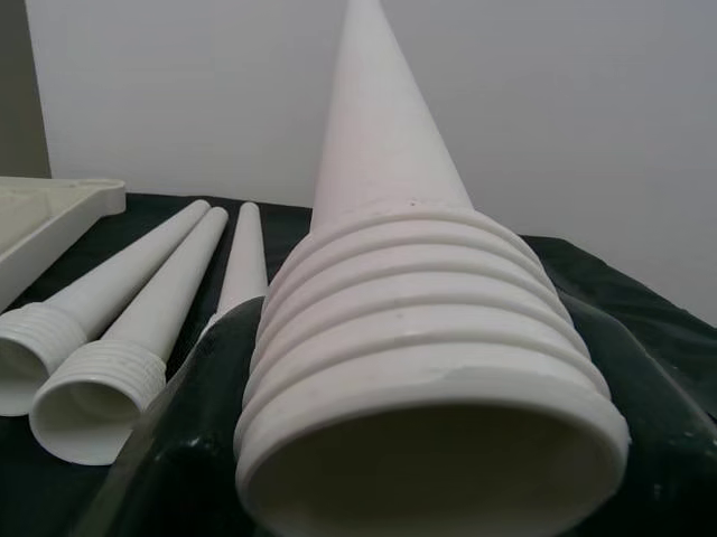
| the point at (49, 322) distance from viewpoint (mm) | 241 |
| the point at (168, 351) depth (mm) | 265 |
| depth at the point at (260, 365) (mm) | 60 |
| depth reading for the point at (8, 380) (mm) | 242 |
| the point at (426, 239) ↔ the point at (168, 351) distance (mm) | 244 |
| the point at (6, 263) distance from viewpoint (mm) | 337 |
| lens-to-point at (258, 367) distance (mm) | 61 |
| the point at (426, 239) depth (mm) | 60 |
